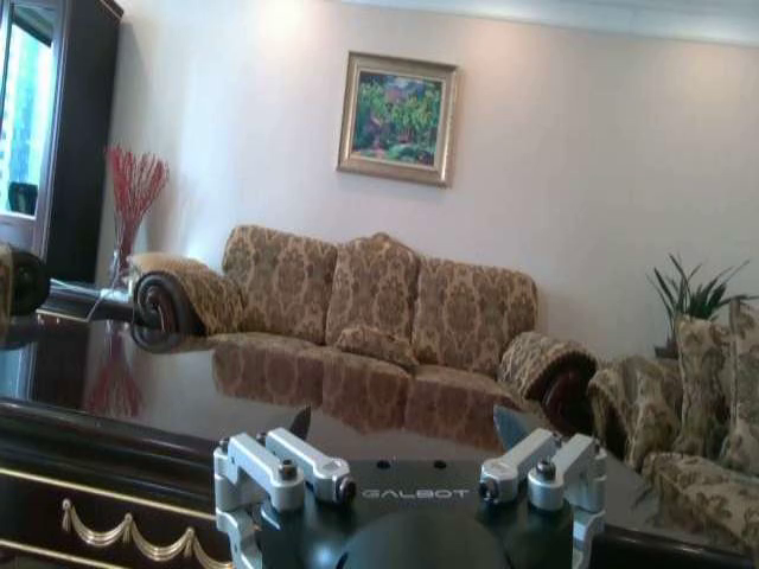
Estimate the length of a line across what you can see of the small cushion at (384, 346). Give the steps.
Actual size ~ 38.2 cm
Opposite edges: (341, 334), (413, 354)
Size in pixels = sqrt((413 - 341)**2 + (354 - 334)**2) = 75 px
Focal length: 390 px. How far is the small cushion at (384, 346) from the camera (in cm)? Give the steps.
Distance = focal length * actual size / size in pixels = 390 * 38.2 / 75 = 198.6 cm
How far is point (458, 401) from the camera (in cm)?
122.3
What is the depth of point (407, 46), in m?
2.798
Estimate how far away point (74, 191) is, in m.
2.678
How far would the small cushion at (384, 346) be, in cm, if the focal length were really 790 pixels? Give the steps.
Distance = focal length * actual size / size in pixels = 790 * 38.2 / 75 = 402.4 cm
